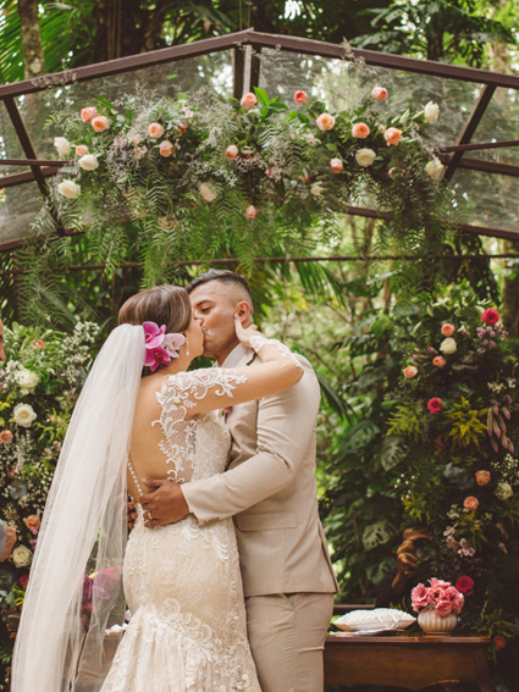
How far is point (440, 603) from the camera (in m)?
4.488
